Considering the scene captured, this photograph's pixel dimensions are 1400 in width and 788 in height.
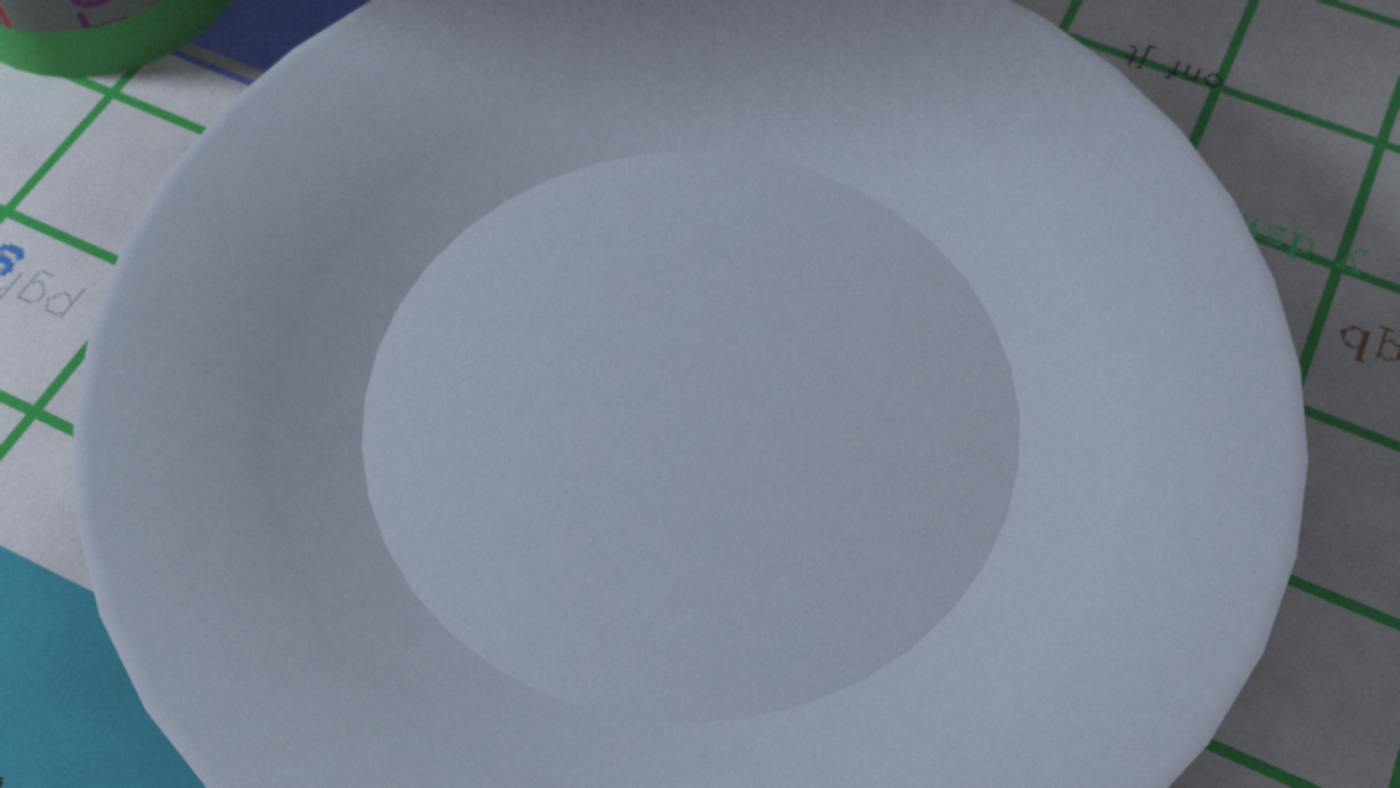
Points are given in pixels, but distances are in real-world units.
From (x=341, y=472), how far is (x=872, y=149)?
13.3 cm

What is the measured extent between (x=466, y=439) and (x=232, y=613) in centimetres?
5.7

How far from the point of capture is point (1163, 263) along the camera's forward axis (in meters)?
0.312

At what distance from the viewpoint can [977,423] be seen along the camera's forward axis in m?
0.310

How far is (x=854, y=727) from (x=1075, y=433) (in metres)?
0.074

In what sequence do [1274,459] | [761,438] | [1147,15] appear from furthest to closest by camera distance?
[1147,15] > [761,438] > [1274,459]

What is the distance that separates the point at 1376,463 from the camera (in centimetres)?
31.0

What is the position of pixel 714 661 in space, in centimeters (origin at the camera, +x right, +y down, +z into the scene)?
(0.3, 4.9, 28.5)

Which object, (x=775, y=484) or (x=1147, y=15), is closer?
(x=775, y=484)

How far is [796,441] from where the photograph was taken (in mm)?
308

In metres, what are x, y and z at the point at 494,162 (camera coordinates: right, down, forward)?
(-0.045, -0.050, 0.340)

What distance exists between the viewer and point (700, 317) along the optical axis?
1.060 ft

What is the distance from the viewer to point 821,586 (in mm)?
292

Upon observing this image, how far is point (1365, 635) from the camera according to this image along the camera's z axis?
0.291 metres

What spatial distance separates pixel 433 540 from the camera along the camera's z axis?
29.7 cm

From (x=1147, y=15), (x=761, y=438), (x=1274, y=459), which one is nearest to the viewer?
(x=1274, y=459)

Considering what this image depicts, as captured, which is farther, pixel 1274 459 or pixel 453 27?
pixel 453 27

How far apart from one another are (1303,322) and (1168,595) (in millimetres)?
83

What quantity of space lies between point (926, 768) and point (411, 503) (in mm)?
109

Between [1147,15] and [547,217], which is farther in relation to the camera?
[1147,15]

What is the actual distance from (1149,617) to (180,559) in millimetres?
172

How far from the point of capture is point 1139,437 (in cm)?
29.9

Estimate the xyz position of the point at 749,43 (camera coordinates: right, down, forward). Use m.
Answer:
(0.011, -0.078, 0.349)
